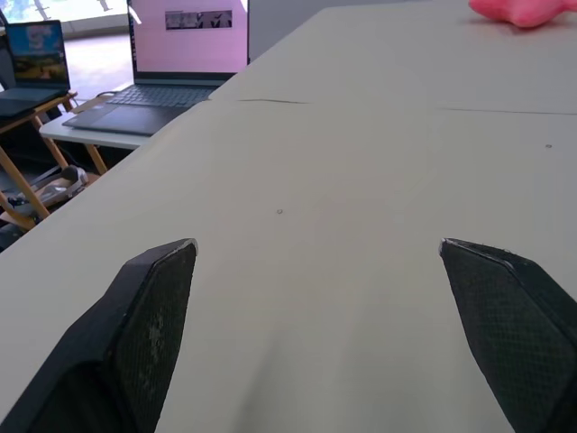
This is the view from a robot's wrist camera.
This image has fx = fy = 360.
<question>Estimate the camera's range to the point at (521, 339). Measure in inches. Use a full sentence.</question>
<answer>The camera sees the point at (521, 339) at a depth of 2.6 inches.</answer>
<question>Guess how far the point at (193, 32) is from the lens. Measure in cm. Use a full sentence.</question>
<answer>The range from the camera to the point at (193, 32) is 85.7 centimetres.</answer>
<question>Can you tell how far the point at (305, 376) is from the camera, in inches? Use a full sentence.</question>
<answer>The estimated depth of the point at (305, 376) from the camera is 5.1 inches.</answer>
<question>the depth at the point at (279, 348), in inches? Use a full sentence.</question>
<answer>The z-distance from the camera to the point at (279, 348) is 5.5 inches.</answer>
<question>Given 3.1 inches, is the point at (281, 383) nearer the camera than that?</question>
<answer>nope</answer>
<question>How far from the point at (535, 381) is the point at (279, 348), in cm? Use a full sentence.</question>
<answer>A string stretched from the point at (279, 348) to the point at (535, 381) would measure 9.4 centimetres.</answer>
